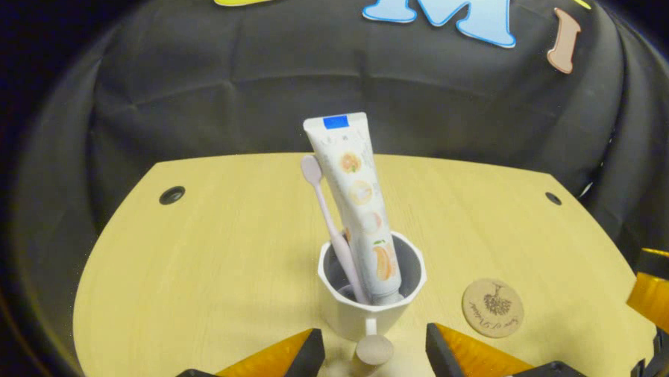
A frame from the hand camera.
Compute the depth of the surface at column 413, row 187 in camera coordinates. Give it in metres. 0.429
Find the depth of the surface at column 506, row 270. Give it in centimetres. 26.1
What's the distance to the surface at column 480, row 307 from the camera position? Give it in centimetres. 21.5
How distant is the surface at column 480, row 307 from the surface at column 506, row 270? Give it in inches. 3.6
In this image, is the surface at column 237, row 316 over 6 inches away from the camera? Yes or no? yes
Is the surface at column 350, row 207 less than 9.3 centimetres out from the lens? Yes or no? no
